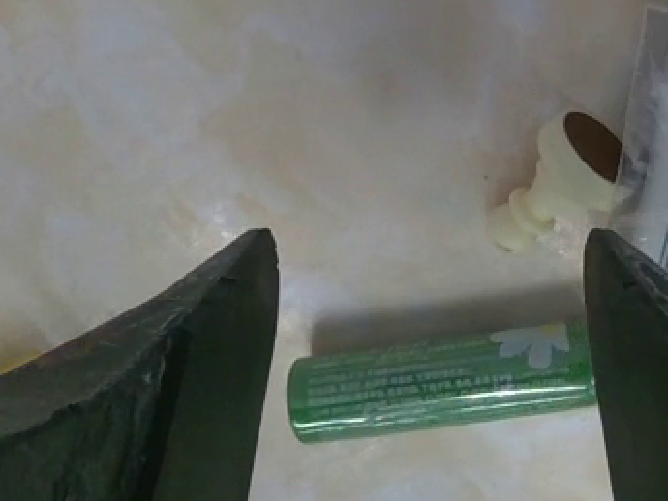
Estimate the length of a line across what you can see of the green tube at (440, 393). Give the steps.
Physical size ≈ 1.7 cm
Endpoints: (434, 342), (445, 424)
Apparent size = √((445 − 434)² + (424 − 342)²) = 83 px
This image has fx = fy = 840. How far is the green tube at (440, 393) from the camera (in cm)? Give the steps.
Depth = focal length × physical size ÷ apparent size = 840 × 1.7 ÷ 83 = 17.2 cm
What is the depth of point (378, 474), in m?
0.20
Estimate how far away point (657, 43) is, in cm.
15.8
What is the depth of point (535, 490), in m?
0.20
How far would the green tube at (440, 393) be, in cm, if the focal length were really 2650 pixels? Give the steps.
Depth = focal length × physical size ÷ apparent size = 2650 × 1.7 ÷ 83 = 54.3 cm
